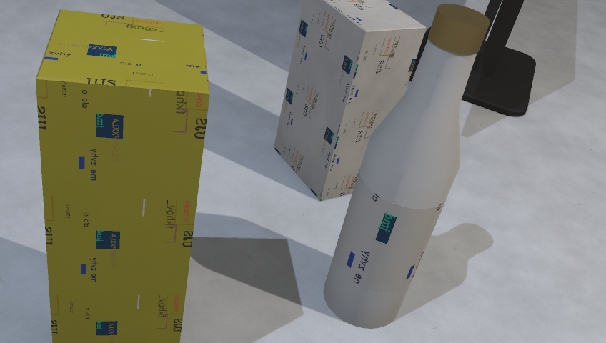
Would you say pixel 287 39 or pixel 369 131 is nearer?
pixel 369 131

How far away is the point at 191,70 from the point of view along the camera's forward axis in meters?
0.275

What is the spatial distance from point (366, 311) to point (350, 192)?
16.0 cm

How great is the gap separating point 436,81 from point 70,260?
219 millimetres

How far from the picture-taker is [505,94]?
2.650 ft

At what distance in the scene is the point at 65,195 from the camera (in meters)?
0.282

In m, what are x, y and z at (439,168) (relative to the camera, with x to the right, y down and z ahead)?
(0.083, -0.002, 0.372)

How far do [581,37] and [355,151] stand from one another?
2.438 feet

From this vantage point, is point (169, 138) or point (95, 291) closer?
point (169, 138)

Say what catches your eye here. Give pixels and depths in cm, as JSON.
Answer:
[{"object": "bottle", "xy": [404, 178], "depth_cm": 37.2}, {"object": "box", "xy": [343, 87], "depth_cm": 50.2}]

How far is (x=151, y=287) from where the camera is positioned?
1.074 ft

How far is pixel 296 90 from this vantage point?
56.2 centimetres

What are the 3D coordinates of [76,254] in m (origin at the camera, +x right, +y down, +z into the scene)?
(-0.112, 0.041, 0.304)

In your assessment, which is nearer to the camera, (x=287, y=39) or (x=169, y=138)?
(x=169, y=138)

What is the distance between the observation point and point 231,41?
0.799 m

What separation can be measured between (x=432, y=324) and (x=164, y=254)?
0.783 feet

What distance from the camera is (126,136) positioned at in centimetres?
26.9

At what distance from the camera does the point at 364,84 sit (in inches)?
19.67
